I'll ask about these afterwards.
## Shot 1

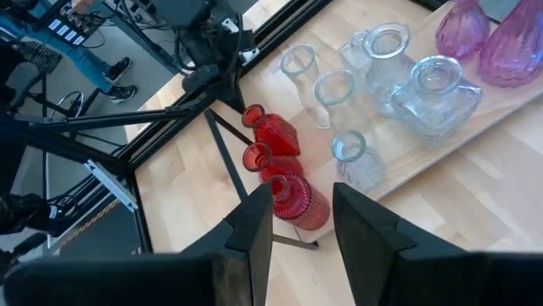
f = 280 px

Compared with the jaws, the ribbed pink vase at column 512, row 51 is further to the right in the image.
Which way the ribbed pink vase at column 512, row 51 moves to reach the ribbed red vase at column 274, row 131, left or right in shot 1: left.
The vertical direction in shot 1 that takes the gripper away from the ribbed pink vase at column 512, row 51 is down.
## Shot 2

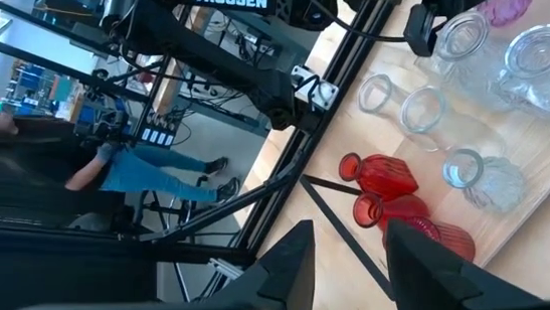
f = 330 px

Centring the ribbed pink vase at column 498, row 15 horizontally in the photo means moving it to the left.
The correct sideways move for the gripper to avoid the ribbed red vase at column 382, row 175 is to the left.
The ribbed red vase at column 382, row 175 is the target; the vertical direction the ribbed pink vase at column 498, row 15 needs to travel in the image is down.
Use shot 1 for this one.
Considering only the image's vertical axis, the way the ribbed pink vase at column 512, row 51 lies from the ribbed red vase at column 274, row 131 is up.
